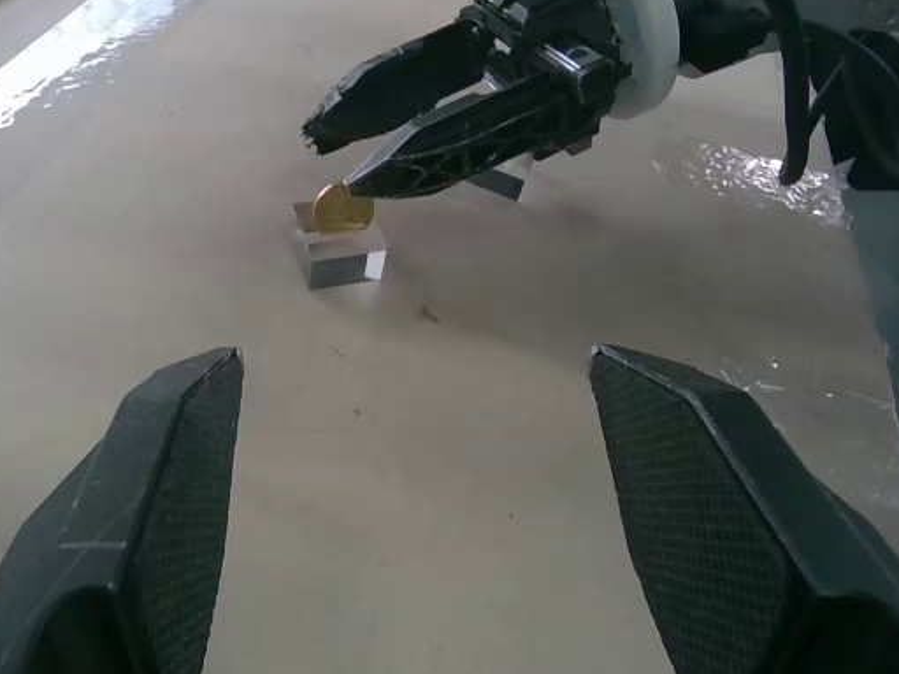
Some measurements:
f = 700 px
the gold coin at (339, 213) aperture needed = 0.022 m
